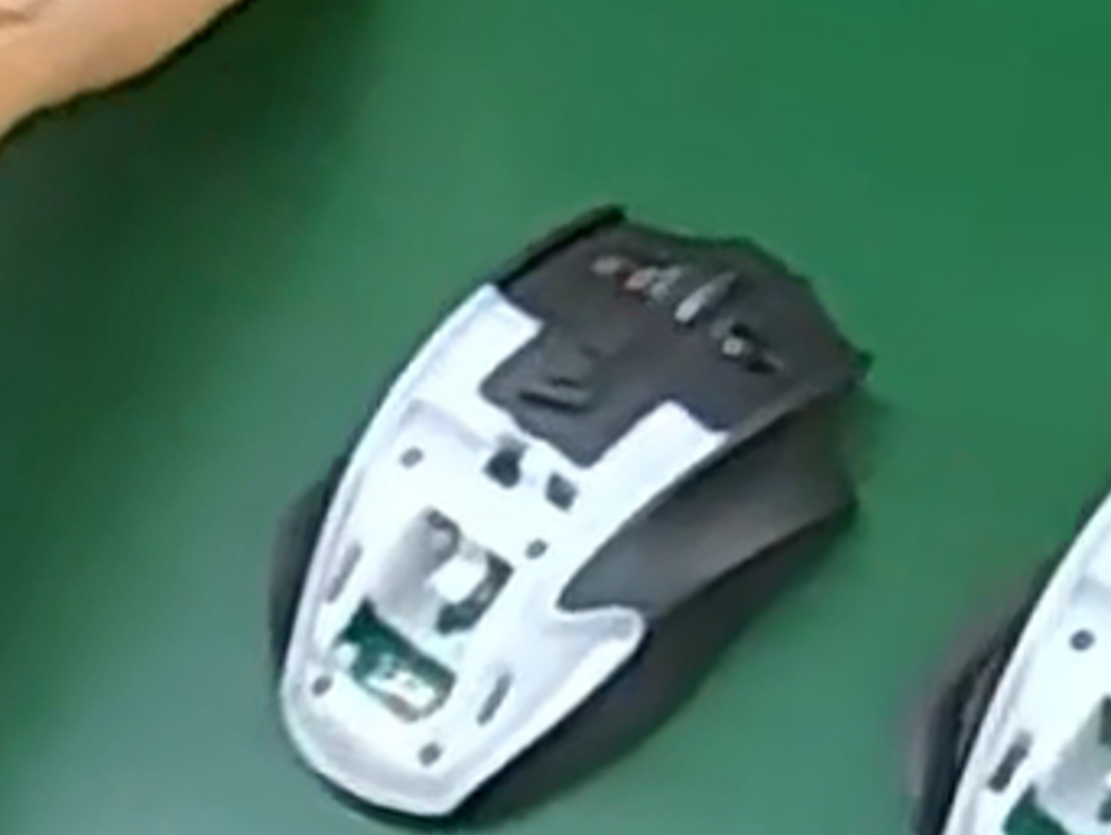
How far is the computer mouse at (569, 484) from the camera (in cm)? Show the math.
Opposite edges: (794, 270), (313, 778)
Actual size ≈ 12.0 cm
Size in the image = √((794 - 313)² + (778 - 270)²) = 700 px
Focal length ≈ 2590 px
Depth = focal length · actual size / size in the image = 2590 · 12.0 / 700 = 44.4 cm
